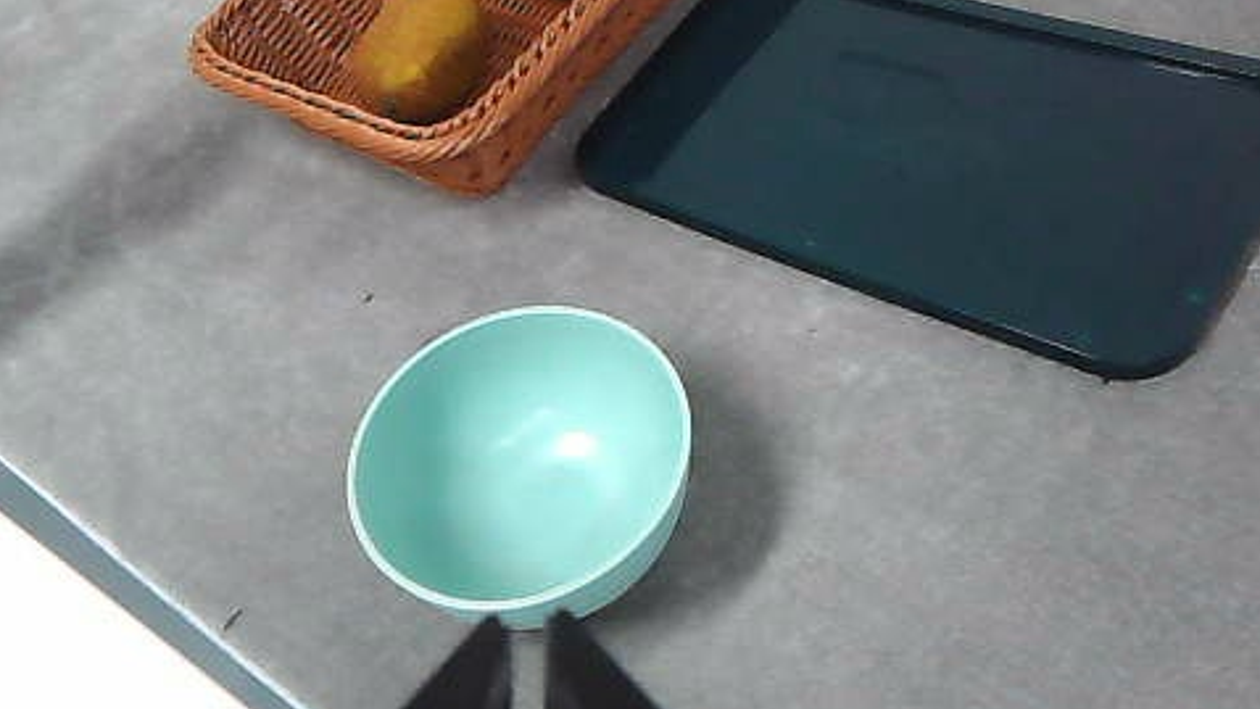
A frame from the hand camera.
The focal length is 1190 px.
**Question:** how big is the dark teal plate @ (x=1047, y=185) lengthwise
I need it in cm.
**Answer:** That's around 27 cm.

